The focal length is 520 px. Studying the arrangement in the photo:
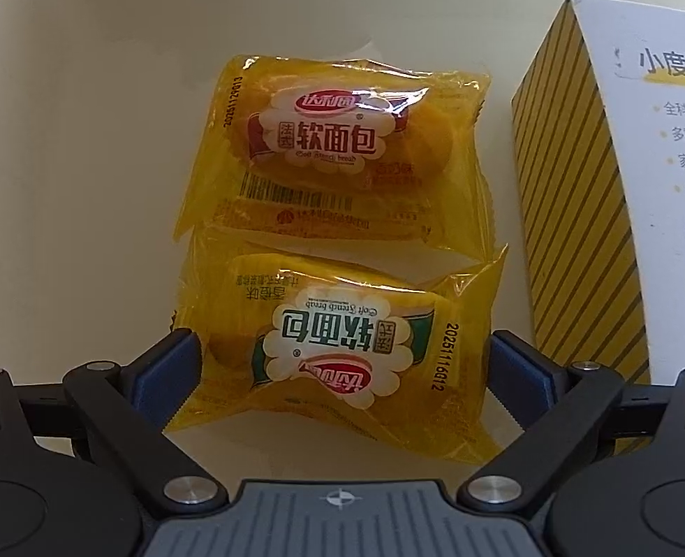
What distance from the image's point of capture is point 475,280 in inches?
5.32

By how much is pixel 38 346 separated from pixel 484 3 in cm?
24.6

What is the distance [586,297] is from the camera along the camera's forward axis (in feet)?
0.462

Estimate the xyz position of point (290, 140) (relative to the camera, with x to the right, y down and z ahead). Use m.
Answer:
(-0.016, -0.042, 0.156)

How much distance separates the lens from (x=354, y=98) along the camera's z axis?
153 millimetres

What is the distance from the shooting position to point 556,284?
162 mm

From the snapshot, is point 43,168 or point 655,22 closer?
point 655,22

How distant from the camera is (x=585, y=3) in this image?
13.1cm

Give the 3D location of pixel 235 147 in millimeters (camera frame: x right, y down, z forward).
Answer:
(-34, -42, 161)

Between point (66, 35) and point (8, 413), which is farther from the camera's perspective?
point (66, 35)

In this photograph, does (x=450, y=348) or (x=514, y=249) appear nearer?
(x=450, y=348)

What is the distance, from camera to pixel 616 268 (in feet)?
0.406

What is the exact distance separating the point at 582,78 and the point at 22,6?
275mm

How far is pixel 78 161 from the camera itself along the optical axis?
197mm

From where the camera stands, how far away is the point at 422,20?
0.210 m

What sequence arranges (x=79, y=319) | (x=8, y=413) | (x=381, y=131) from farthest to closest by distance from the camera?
(x=79, y=319)
(x=381, y=131)
(x=8, y=413)

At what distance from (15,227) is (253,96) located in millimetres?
123

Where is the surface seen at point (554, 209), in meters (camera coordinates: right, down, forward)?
(0.070, -0.022, 0.162)

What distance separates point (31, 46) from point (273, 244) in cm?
17.5

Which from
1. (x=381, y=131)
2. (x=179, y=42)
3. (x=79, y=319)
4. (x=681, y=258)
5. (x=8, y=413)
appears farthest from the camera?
(x=179, y=42)

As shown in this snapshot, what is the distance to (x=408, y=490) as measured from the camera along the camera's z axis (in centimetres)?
6.5

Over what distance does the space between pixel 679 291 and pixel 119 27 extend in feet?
0.813

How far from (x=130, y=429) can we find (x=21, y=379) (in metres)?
0.138
